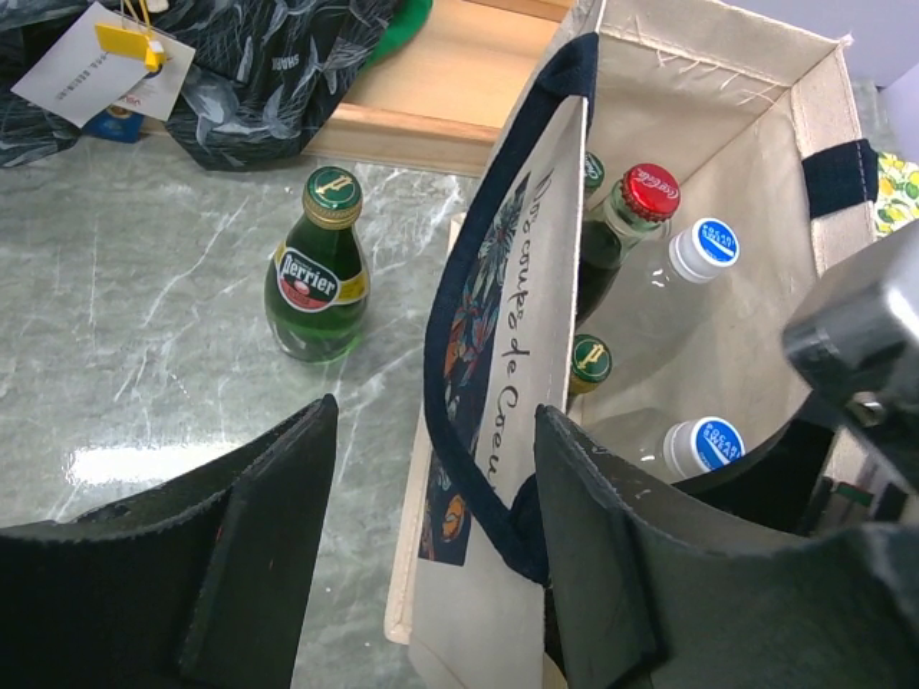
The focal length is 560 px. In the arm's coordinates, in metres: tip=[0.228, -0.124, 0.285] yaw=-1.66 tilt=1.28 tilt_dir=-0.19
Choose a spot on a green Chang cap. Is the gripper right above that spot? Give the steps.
Green Chang cap: pixel (333, 197)
Going straight down, the gripper lands at: (329, 511)
Error right in the image ≈ -0.029 m
Error up in the image ≈ 0.124 m
Image right, in the arm's axes = (cos(yaw), sin(yaw)) = (cos(-1.66), sin(-1.66)) = (-0.089, -0.996)
Image up, in the arm's axes = (-sin(yaw), cos(yaw)) = (0.996, -0.089)
Move = error right × image right + error up × image up = -0.029 × (-0.089, -0.996) + 0.124 × (0.996, -0.089) = (0.126, 0.018) m
New position = tip + move = (0.228, -0.124) + (0.126, 0.018) = (0.354, -0.106) m
Length of the move = √(0.126² + 0.018²) = 0.127 m
Lined up (within 0.02 m)? 0.127 ≥ 0.02, so no
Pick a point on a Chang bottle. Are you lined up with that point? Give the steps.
Chang bottle: pixel (642, 200)
Going straight down, the gripper lands at: (329, 511)
Error right in the image ≈ 0.097 m
Error up in the image ≈ 0.111 m
Image right, in the arm's axes = (cos(yaw), sin(yaw)) = (cos(-1.66), sin(-1.66)) = (-0.089, -0.996)
Image up, in the arm's axes = (-sin(yaw), cos(yaw)) = (0.996, -0.089)
Move = error right × image right + error up × image up = 0.097 × (-0.089, -0.996) + 0.111 × (0.996, -0.089) = (0.102, -0.106) m
New position = tip + move = (0.228, -0.124) + (0.102, -0.106) = (0.330, -0.230) m
Length of the move = √(0.102² + (-0.106)²) = 0.147 m
Lined up (within 0.02 m)? 0.147 ≥ 0.02, so no
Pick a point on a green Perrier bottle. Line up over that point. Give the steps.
Green Perrier bottle: pixel (318, 283)
Going straight down, the gripper lands at: (329, 511)
Error right in the image ≈ -0.029 m
Error up in the image ≈ 0.111 m
Image right, in the arm's axes = (cos(yaw), sin(yaw)) = (cos(-1.66), sin(-1.66)) = (-0.089, -0.996)
Image up, in the arm's axes = (-sin(yaw), cos(yaw)) = (0.996, -0.089)
Move = error right × image right + error up × image up = -0.029 × (-0.089, -0.996) + 0.111 × (0.996, -0.089) = (0.113, 0.019) m
New position = tip + move = (0.228, -0.124) + (0.113, 0.019) = (0.341, -0.105) m
Length of the move = √(0.113² + 0.019²) = 0.115 m
Lined up already (within 0.02 m)? 0.115 ≥ 0.02, so no
